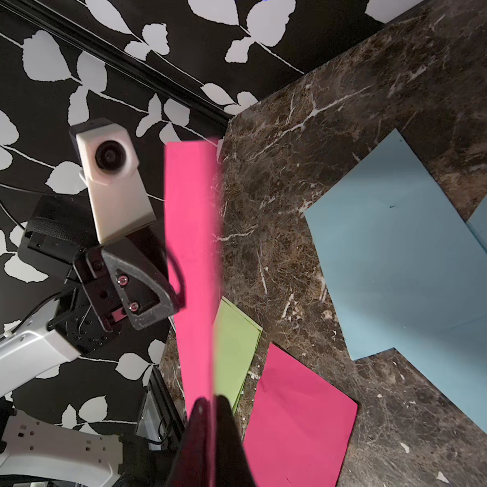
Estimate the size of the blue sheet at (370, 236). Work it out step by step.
Physical span ≈ 20.3 cm
Edge pixels: (334, 185), (437, 331)
Span in pixels = √((437 − 334)² + (331 − 185)²) = 179 px
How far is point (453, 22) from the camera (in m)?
0.295
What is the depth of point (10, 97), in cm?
61.4
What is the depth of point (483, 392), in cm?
20.7
